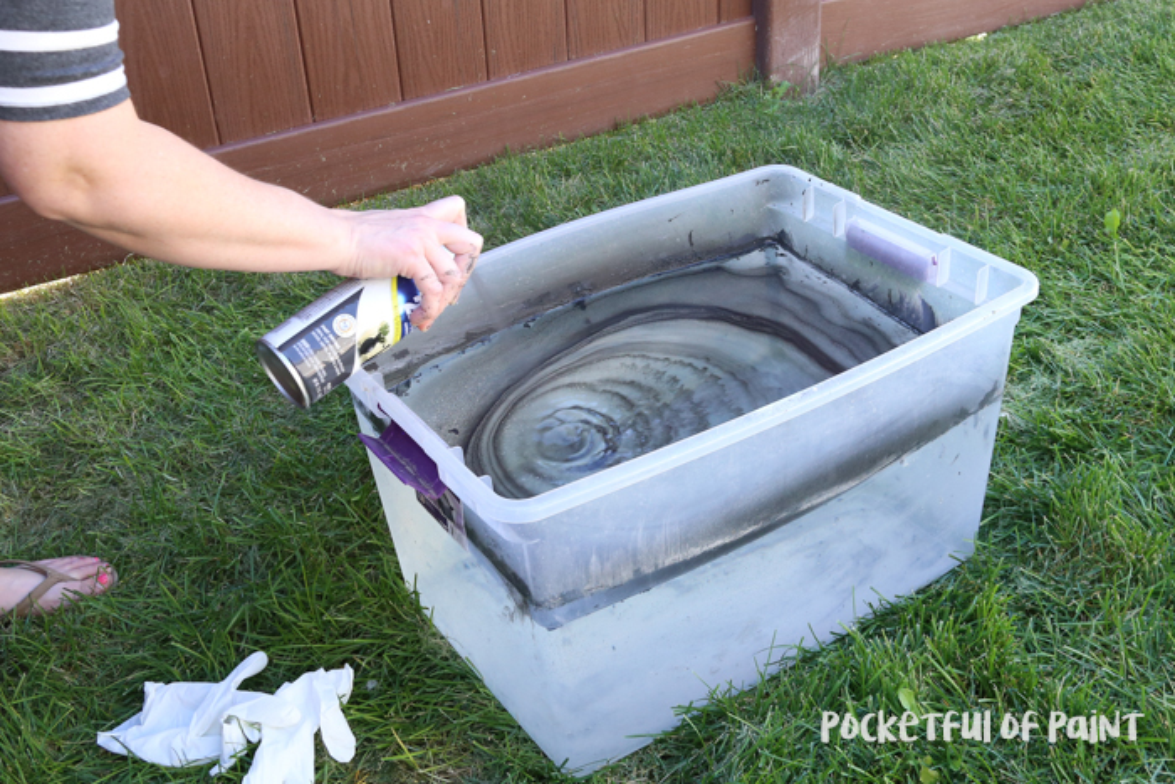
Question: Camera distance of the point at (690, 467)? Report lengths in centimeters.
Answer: 126.2 cm.

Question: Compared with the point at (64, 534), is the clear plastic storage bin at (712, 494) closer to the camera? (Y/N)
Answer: Y.

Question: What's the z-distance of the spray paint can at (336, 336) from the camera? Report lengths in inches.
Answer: 50.8 in.

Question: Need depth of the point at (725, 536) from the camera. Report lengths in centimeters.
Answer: 131.9 cm.

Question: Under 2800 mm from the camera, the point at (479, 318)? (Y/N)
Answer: Y.

